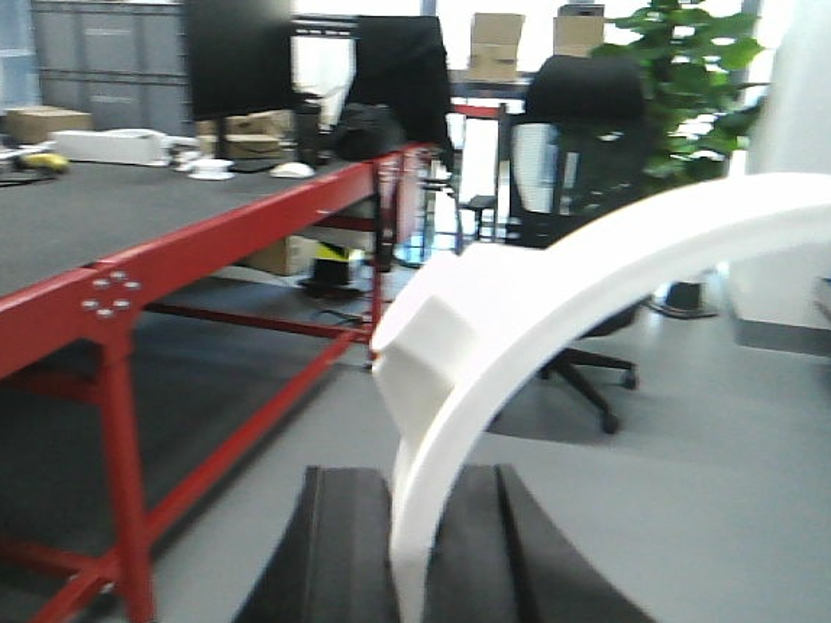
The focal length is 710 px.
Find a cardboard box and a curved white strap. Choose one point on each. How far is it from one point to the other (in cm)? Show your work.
Cardboard box: pixel (497, 29), depth: about 312.7 cm
Curved white strap: pixel (481, 318), depth: about 9.2 cm
Difference in the image plane: about 133.9 cm
Depth difference = 312.7 - 9.2 = 303.5 cm
Distance = sqrt(difference in the image plane^2 + depth difference^2) = sqrt(133.9^2 + 303.5^2) = 331.7 cm
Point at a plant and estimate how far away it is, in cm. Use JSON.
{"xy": [689, 51], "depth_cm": 293.6}
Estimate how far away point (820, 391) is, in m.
2.477
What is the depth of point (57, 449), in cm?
202.3
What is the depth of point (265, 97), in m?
2.157
